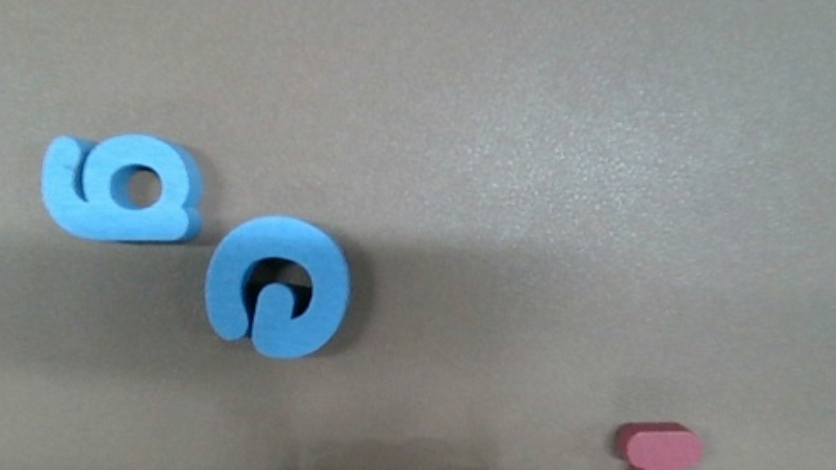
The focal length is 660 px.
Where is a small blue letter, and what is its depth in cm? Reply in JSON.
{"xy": [85, 174], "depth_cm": 14.4}
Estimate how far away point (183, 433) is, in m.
0.15
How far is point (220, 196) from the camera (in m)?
0.15
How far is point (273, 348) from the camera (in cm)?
14.6
